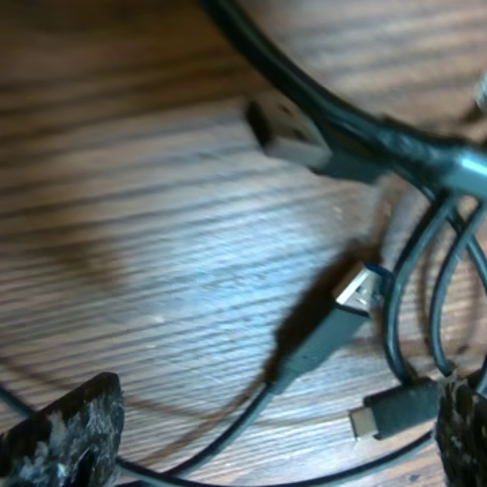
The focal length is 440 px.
[request] Sliding the small black plug at (379,415) straight sideways out of the frame, which way is the longer trip, right or left?
[reply] Left
[request] A scan reads the image's pixels row by row starting from the bottom. Which does it reach first, the small black plug at (379,415) or the silver USB plug at (356,292)?
[reply] The small black plug
